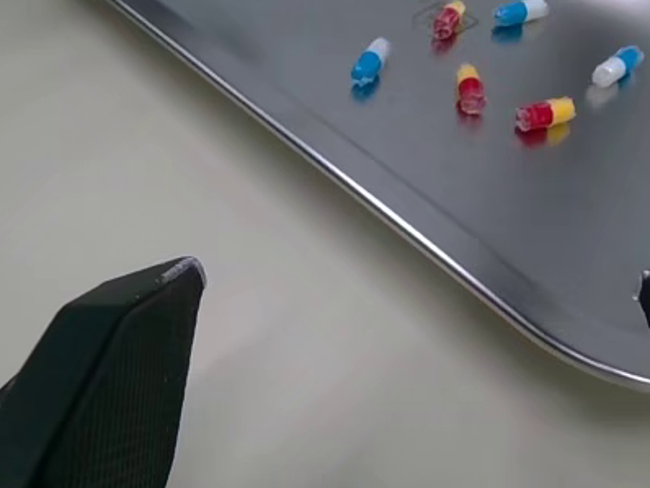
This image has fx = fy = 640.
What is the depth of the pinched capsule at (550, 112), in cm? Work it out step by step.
Physical size ~ 1.9 cm
Endpoints: (516, 120), (574, 108)
Size in pixels = sqrt((574 - 516)**2 + (120 - 108)**2) = 59 px
Distance from the camera = focal length * physical size / size in pixels = 640 * 1.9 / 59 = 20.6 cm
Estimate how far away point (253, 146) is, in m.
0.20
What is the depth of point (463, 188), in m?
0.18
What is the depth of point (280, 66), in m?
0.22
